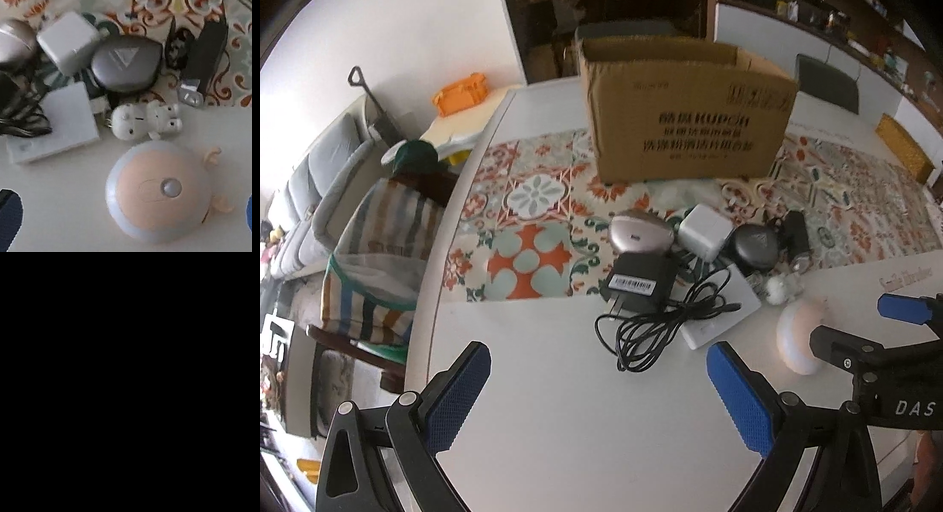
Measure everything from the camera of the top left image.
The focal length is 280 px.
How about the dark case seen at <127, 65>, does it exceed 4 cm across? (yes/no) Yes
